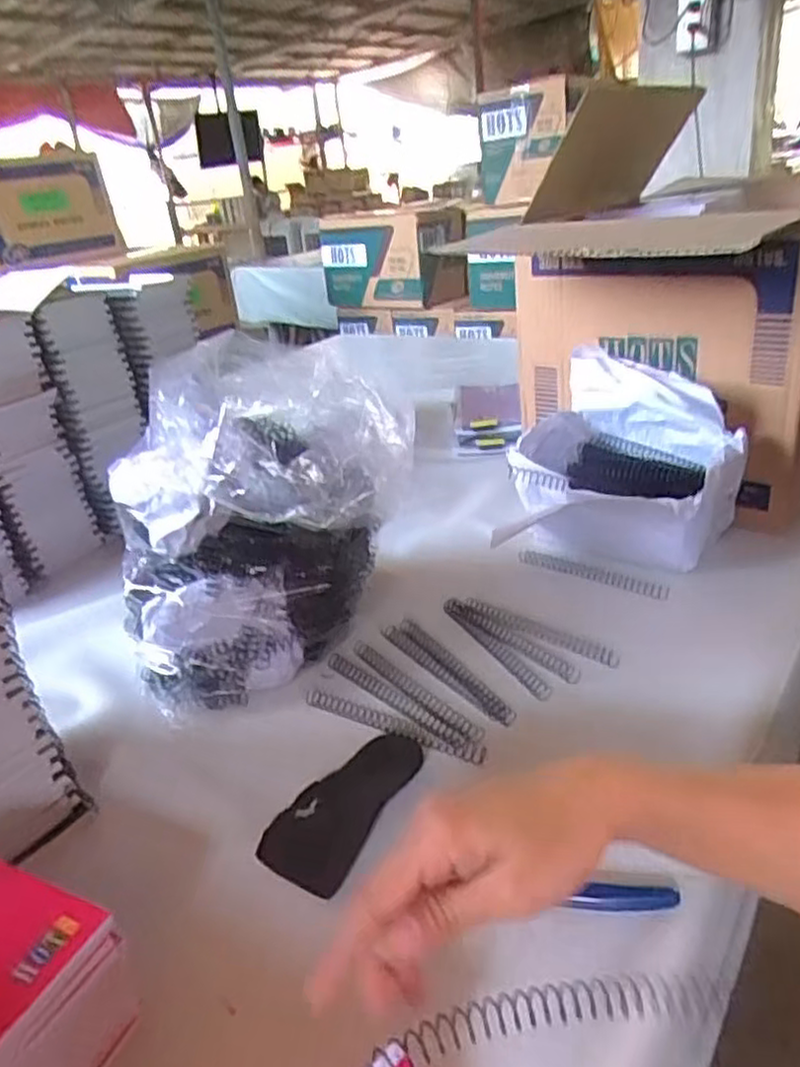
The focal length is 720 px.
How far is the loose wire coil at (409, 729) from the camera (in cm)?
52.5
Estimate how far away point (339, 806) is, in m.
0.45
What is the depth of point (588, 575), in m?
0.67
